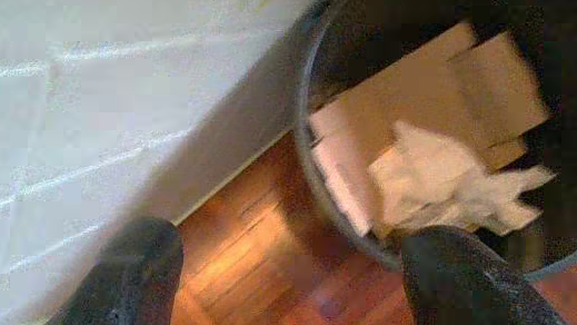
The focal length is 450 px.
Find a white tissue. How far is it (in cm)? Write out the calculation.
Position in the image: (433, 183)
Opposite edges: (371, 165), (535, 218)
Span in pixels = √((535 − 371)² + (218 − 165)²) = 172 px
Physical span ≈ 16.1 cm
Distance from the camera = focal length × physical span ÷ span in pixels = 450 × 16.1 ÷ 172 = 42.1 cm
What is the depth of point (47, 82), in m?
0.18
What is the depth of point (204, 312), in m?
0.62
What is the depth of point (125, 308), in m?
0.07
